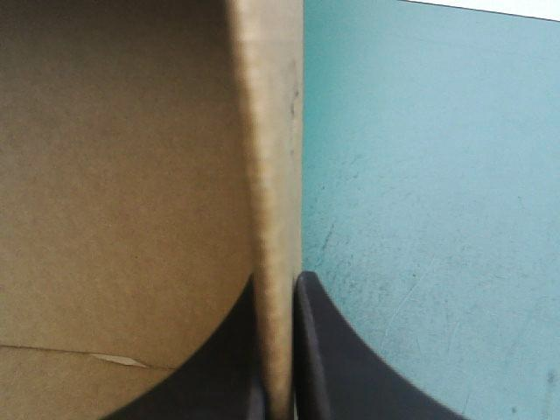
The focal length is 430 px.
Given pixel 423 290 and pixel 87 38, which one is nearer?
pixel 87 38

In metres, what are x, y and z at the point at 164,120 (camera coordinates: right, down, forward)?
(-0.043, -0.026, 0.163)

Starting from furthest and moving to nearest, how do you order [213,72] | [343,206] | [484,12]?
[484,12] > [343,206] > [213,72]

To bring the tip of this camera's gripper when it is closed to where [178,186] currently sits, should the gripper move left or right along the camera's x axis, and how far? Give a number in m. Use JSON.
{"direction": "left", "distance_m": 0.041}

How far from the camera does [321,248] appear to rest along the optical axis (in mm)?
387

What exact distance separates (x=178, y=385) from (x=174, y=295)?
121 millimetres

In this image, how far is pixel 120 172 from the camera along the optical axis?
17.1 cm

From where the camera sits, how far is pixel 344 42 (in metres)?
0.484

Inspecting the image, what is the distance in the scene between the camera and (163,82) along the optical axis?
0.159 m

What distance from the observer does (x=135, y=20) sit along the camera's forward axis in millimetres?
155

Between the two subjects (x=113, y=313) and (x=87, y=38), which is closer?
(x=87, y=38)

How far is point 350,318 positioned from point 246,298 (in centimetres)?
27.7

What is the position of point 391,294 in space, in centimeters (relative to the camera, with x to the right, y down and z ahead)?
(9.4, 8.8, 36.2)

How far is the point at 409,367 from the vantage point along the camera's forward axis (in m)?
0.338

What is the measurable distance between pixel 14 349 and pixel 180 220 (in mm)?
110

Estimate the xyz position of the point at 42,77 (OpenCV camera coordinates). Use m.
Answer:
(-0.089, -0.042, 0.164)

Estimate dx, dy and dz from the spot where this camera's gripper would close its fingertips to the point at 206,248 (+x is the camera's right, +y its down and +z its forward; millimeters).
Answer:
(-31, -8, 53)

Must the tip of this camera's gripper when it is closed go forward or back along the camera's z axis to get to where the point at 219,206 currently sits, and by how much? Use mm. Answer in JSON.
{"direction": "forward", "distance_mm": 48}

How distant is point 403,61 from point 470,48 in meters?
0.069

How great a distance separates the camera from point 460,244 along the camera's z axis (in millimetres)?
372

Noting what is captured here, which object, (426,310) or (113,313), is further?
(426,310)

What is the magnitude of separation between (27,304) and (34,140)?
0.251 ft

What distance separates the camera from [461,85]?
1.441 ft

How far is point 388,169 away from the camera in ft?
1.348

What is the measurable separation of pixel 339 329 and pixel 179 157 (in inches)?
3.98

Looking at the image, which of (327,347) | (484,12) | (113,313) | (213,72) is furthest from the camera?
(484,12)

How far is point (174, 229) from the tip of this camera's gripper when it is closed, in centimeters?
7.0
